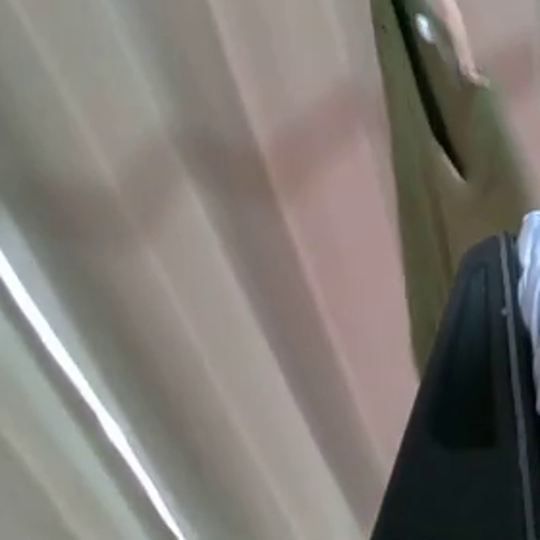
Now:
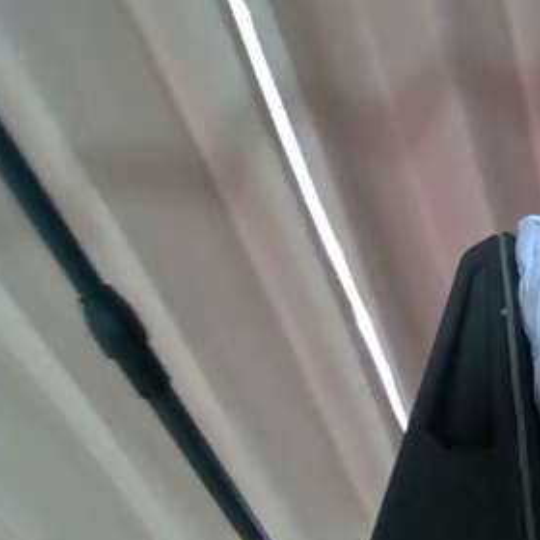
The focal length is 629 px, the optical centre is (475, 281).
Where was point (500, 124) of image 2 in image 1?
[243, 203]
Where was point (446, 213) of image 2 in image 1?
[195, 299]
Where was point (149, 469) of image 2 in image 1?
out of view
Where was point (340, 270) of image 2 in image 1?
[72, 376]
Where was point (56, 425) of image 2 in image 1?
out of view
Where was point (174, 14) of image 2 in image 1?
out of view
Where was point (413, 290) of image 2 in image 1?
[167, 385]
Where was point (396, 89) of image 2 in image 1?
[118, 174]
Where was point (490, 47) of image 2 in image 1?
[222, 127]
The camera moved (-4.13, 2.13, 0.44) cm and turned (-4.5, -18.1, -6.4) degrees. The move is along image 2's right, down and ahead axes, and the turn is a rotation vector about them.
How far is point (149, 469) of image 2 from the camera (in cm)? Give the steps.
Match in image 1: out of view, so can't triangulate
Depth by eye ~ 87.6 cm
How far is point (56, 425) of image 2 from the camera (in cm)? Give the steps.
Match in image 1: out of view, so can't triangulate
Depth by eye ~ 81.7 cm
